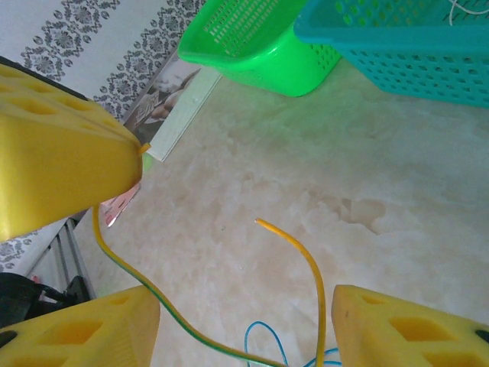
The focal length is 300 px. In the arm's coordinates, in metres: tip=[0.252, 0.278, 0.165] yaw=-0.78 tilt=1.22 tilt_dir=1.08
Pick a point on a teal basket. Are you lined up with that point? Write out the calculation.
Teal basket: at (401, 42)
Spot straight below the gripper: (391, 361)
Error right in the picture ~ 0.079 m
Error up in the picture ~ 0.140 m
Picture right, in the arm's axes = (cos(yaw), sin(yaw)) = (cos(-0.78), sin(-0.78)) = (0.711, -0.703)
Picture up, in the arm's axes = (-sin(yaw), cos(yaw)) = (0.703, 0.711)
Move = error right * picture right + error up * picture up = 0.079 * (0.711, -0.703) + 0.140 * (0.703, 0.711) = (0.155, 0.044) m
Goal = tip + move = (0.252, 0.278) + (0.155, 0.044) = (0.407, 0.322) m
Distance to move = sqrt(0.155**2 + 0.044**2) = 0.161 m
Lined up (within 0.02 m)? 0.161 >= 0.02, so no
